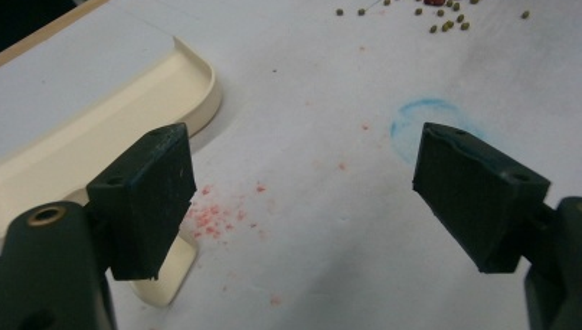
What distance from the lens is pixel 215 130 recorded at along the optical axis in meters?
0.203

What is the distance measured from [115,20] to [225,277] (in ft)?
1.024

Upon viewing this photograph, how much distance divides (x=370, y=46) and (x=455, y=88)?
0.066 m

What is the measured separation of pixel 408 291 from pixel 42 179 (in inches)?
9.31

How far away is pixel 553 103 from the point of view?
16.3cm

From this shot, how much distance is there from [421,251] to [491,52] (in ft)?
0.449

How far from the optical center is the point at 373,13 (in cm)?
23.8

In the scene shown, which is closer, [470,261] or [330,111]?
[470,261]

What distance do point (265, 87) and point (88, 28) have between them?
24.8 centimetres

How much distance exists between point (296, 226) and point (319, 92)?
0.304ft

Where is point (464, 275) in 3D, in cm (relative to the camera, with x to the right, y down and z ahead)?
(7.1, 4.5, 12.8)

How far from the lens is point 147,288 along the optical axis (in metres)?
0.138

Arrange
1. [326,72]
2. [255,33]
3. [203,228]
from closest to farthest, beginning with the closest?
[203,228]
[326,72]
[255,33]

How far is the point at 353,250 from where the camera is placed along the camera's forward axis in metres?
0.143

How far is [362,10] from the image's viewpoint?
0.240m

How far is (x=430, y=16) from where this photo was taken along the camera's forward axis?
22.2 centimetres

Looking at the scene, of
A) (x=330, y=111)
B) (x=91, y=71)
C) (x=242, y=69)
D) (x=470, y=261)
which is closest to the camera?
(x=470, y=261)

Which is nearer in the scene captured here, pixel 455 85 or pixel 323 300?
pixel 323 300

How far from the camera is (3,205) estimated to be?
0.662ft

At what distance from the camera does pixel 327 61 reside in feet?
0.718

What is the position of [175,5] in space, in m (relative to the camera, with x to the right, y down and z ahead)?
(-0.119, -0.165, 0.318)

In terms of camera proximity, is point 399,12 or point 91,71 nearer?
point 399,12

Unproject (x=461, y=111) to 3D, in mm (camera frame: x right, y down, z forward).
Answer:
(94, -29, 172)
